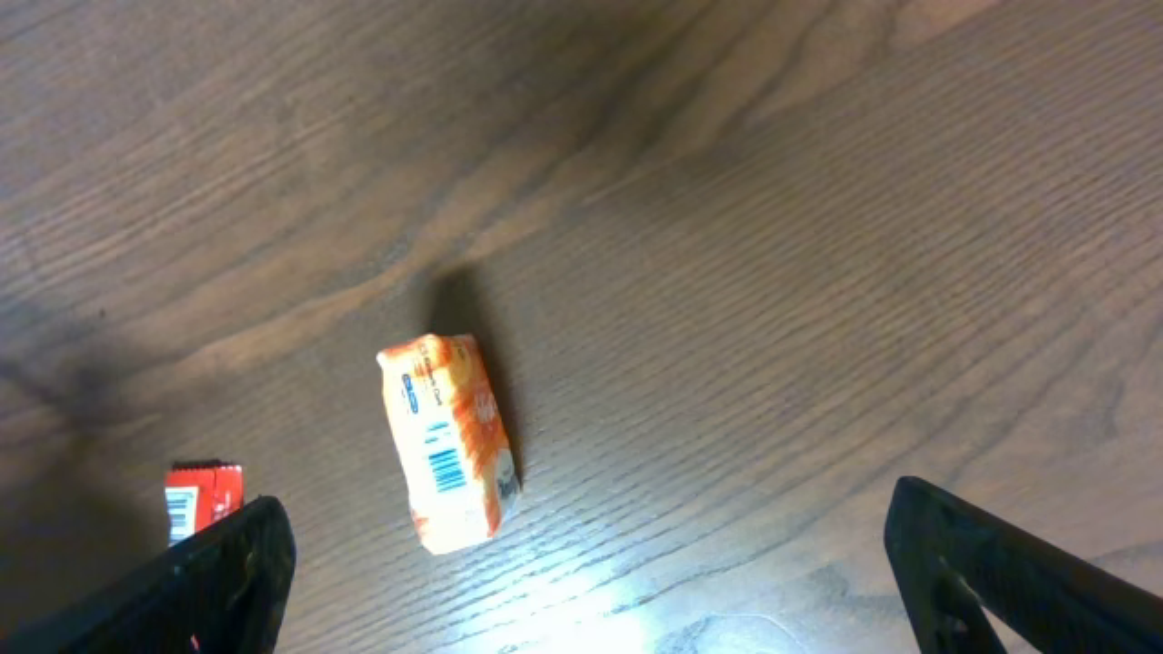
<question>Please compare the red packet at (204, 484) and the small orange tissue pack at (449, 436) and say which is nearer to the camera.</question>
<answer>Pretty sure it's the small orange tissue pack.</answer>
